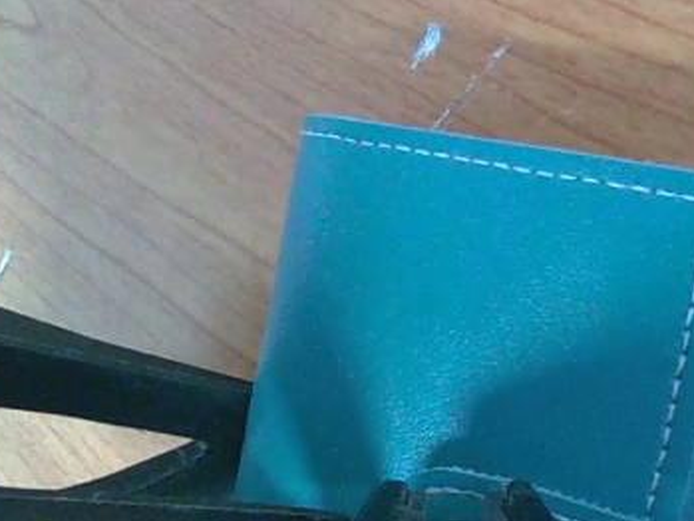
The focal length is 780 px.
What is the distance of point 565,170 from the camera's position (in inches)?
3.74

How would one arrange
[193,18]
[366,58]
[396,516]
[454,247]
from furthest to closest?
[193,18], [366,58], [454,247], [396,516]

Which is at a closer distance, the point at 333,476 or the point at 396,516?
the point at 396,516

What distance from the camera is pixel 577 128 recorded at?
0.379ft

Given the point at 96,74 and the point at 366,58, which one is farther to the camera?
the point at 96,74

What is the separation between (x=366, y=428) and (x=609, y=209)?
46mm

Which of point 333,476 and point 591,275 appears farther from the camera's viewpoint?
point 333,476

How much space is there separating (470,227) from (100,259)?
0.333ft

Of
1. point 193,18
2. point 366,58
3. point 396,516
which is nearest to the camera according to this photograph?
point 396,516

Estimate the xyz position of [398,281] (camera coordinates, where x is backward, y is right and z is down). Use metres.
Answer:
(-0.108, 0.007, 0.003)

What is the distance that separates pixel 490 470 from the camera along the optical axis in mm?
100

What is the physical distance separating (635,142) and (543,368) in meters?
0.039

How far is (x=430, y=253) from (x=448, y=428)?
0.024 meters

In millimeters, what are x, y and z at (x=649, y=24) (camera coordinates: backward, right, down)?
(-109, 44, -35)

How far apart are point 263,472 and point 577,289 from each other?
0.191 feet

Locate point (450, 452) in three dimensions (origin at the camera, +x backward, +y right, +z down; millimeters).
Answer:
(-103, 14, 26)

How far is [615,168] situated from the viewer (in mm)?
92

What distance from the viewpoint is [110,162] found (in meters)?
0.175

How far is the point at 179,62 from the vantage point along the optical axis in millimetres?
164

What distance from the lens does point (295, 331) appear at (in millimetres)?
119

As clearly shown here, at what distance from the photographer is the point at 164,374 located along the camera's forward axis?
130 millimetres

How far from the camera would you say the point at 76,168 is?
0.181m

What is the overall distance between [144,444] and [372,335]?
0.255 feet
